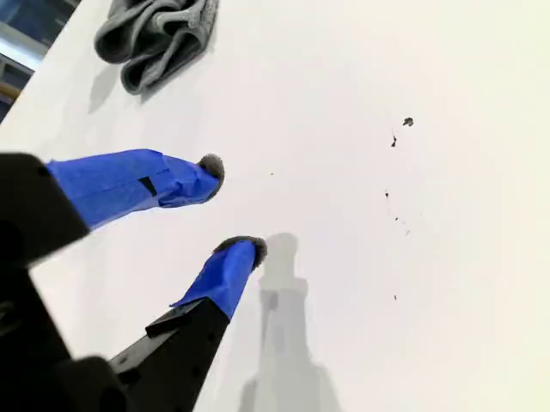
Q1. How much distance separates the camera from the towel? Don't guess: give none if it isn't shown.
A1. Around 31.9 centimetres

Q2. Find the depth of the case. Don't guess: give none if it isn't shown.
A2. none

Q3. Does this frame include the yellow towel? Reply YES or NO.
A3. NO

